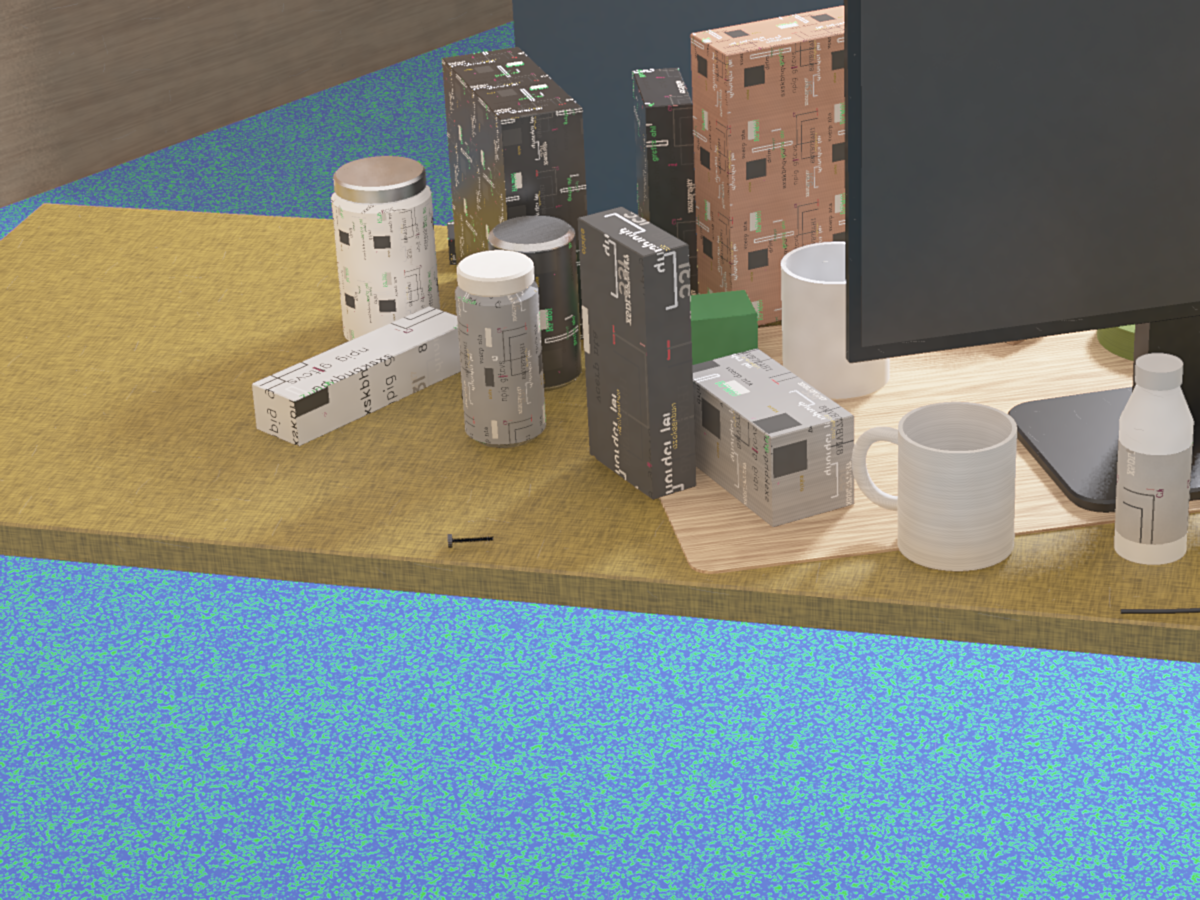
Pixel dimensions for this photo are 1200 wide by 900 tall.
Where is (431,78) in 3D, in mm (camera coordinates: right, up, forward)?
(-287, 632, 4739)

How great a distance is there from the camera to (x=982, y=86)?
1.84 metres

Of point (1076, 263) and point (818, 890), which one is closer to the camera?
point (1076, 263)

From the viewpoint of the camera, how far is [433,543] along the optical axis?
1.92m

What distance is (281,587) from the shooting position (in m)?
3.15

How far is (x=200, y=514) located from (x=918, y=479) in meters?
0.51

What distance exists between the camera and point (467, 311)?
2.01 m

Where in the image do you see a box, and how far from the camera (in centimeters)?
(772, 438), 188.6 centimeters

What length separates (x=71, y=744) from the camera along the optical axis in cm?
287.0

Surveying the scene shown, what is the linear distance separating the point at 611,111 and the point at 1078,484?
1.83 meters

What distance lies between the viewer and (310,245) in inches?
95.57

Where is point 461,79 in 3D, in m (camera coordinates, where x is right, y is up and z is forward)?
(-0.110, 0.294, 2.211)

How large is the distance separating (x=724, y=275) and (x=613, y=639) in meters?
0.88

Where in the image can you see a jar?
(383,242)

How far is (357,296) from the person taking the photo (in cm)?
219.5

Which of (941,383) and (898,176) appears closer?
(898,176)

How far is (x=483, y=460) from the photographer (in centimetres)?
203.4

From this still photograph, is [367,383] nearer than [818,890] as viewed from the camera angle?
Yes

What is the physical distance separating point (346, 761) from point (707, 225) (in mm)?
850
